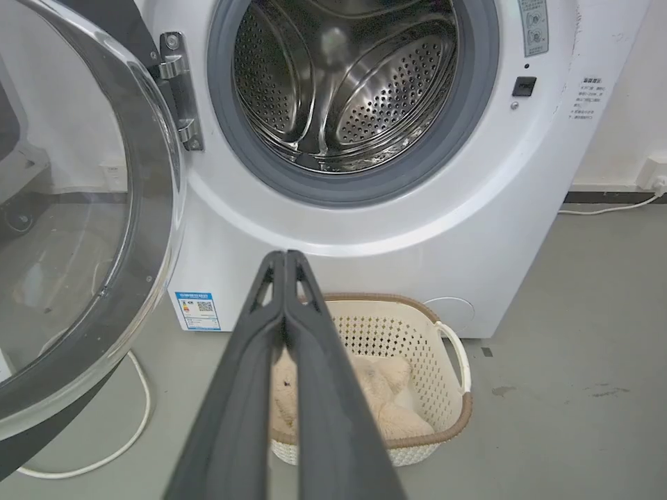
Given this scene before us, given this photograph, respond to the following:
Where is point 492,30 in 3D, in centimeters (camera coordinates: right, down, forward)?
(17.1, -23.7, 37.3)

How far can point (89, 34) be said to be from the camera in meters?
0.20

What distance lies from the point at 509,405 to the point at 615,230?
2.344ft

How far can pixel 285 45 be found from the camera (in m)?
0.65

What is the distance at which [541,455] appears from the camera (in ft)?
1.83

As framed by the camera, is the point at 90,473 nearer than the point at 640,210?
Yes

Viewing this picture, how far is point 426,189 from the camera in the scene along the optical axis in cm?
49.3

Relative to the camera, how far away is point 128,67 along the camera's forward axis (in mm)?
212

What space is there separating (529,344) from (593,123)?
45.5 centimetres

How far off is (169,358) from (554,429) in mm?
684

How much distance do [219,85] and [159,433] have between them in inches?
21.40

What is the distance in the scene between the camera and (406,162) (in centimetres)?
48.1

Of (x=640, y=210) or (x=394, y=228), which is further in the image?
(x=640, y=210)

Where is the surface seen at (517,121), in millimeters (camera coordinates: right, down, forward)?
(226, -159, 436)

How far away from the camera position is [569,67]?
39.2 centimetres

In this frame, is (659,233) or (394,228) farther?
(659,233)

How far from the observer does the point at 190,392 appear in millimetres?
591
